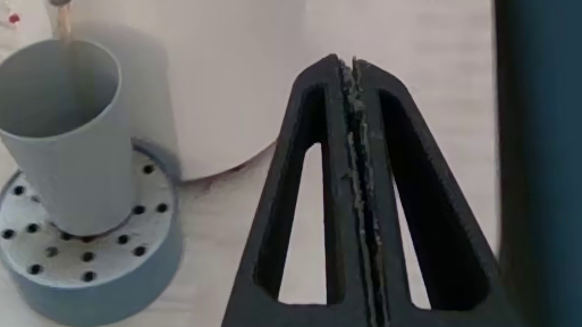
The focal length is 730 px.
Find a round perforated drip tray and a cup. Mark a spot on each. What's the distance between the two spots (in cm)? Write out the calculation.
Round perforated drip tray: at (91, 279), depth ~ 45.4 cm
Cup: at (56, 109), depth ~ 44.8 cm
Offset across the image ~ 10.8 cm
Depth offset = 45.4 - 44.8 = 0.6 cm
Distance = sqrt(offset across the image**2 + depth offset**2) = sqrt(10.8**2 + 0.6**2) = 10.8 cm
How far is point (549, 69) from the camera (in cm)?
106.4
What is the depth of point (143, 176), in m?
0.498
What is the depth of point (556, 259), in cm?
87.3
